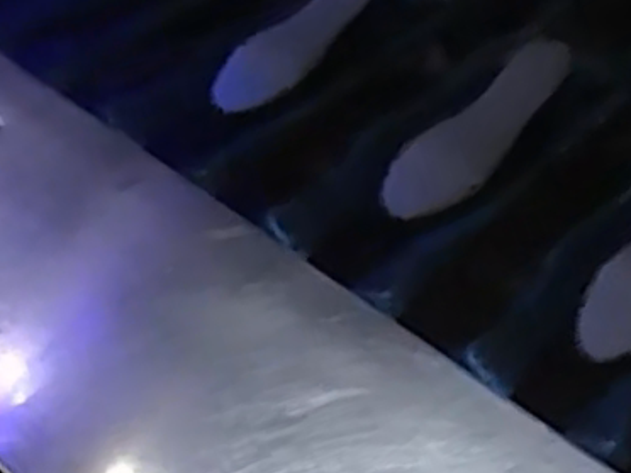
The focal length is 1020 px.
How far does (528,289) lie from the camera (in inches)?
29.24

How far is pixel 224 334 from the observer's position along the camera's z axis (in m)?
0.678

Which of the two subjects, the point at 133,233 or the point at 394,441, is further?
the point at 133,233

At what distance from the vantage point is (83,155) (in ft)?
2.604

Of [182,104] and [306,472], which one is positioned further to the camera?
[182,104]

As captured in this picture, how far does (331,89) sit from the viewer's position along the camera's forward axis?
92.2 centimetres

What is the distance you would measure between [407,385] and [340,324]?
6.5cm

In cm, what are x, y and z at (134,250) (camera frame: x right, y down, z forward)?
(-12.7, 1.0, 73.2)

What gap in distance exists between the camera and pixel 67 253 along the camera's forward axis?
73.6cm

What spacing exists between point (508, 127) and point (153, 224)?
29.3cm

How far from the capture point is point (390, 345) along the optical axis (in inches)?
26.21

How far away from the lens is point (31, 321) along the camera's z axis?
69.6cm

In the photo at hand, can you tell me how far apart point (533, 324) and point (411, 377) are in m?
0.130

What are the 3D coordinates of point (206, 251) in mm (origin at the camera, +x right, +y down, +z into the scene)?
(-76, 11, 720)

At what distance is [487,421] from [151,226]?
281mm

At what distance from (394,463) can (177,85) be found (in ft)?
1.438

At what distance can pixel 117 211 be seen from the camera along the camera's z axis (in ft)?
2.492

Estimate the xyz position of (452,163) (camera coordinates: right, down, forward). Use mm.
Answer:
(110, -59, 817)

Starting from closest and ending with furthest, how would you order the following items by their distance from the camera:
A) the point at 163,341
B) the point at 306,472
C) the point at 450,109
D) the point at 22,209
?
the point at 306,472, the point at 163,341, the point at 22,209, the point at 450,109

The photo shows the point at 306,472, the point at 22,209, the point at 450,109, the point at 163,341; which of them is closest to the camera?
the point at 306,472

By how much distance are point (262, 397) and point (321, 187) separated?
23.7 cm

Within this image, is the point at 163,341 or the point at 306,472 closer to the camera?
the point at 306,472

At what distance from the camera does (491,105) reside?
2.726 feet
